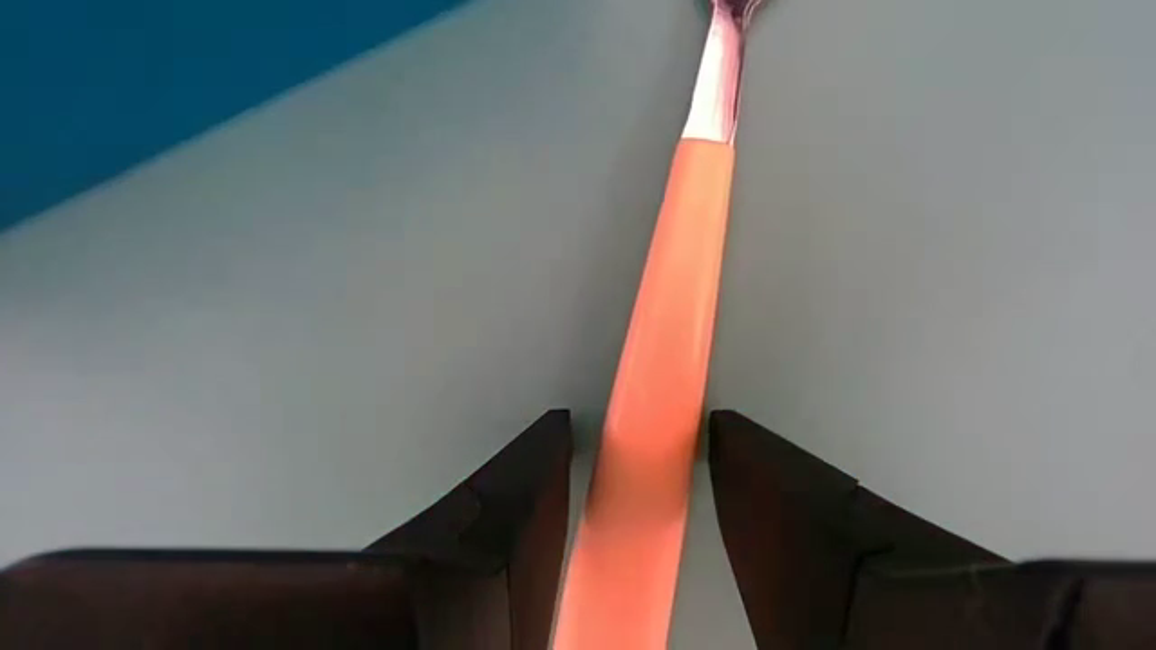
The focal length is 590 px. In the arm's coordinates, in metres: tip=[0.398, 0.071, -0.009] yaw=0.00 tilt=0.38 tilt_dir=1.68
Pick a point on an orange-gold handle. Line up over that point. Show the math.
Orange-gold handle: pixel (622, 488)
Where the gripper would land: (637, 432)
Offset right in the image ≈ -0.003 m
Offset up in the image ≈ -0.008 m
Image right, in the arm's axes = (cos(yaw), sin(yaw)) = (cos(0.00), sin(0.00)) = (1.000, 0.000)
Image up, in the arm's axes = (-sin(yaw), cos(yaw)) = (0.000, 1.000)
Move = offset right × image right + offset up × image up = -0.003 × (1.000, 0.000) + (-0.008) × (0.000, 1.000) = (-0.003, -0.008) m
Target = tip + move = (0.398, 0.071) + (-0.003, -0.008) = (0.395, 0.063) m
Length of the move = √((-0.003)² + (-0.008)²) = 0.009 m
Lined up already (within 0.02 m)? 0.009 < 0.02, so yes
